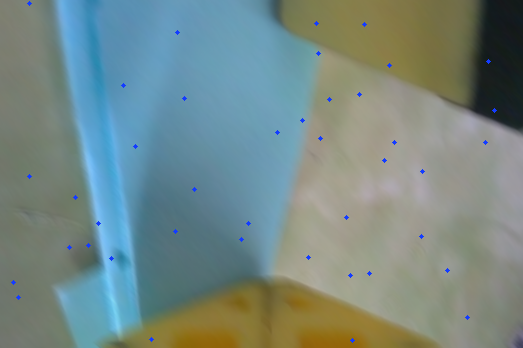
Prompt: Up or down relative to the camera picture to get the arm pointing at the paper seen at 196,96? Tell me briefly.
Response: Needs to go up.

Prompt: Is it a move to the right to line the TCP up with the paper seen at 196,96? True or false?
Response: False

